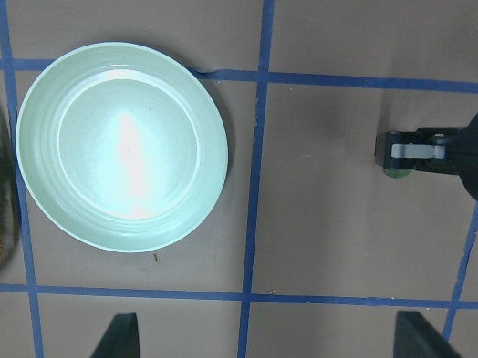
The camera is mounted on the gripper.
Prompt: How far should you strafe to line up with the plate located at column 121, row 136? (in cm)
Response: About 12.7 cm left, I think.

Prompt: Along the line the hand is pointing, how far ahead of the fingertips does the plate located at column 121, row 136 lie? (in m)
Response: About 0.268 m along the axis.

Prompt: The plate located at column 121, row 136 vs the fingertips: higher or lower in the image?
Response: The plate located at column 121, row 136 is higher in the image.

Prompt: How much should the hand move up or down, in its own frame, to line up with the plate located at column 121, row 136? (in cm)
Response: Move 6.3 cm up.

